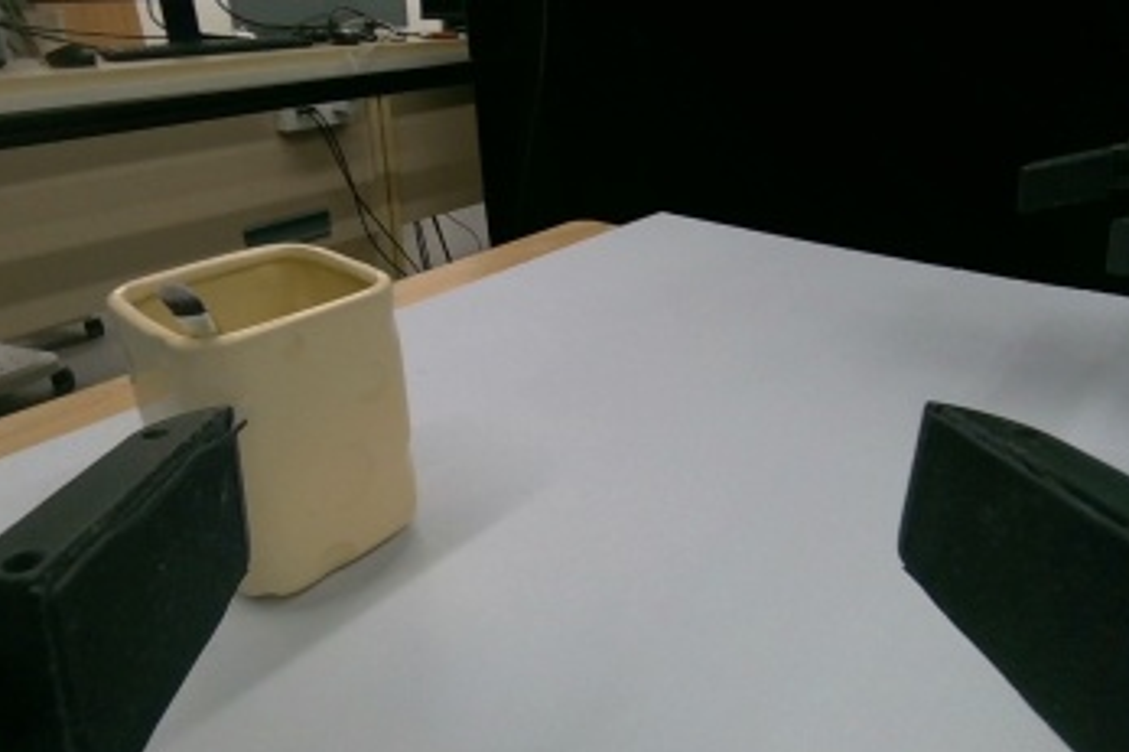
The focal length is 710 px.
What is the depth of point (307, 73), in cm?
143.9
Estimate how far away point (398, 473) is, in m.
0.278
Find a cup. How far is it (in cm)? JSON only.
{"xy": [294, 359], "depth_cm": 22.6}
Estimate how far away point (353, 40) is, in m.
1.629
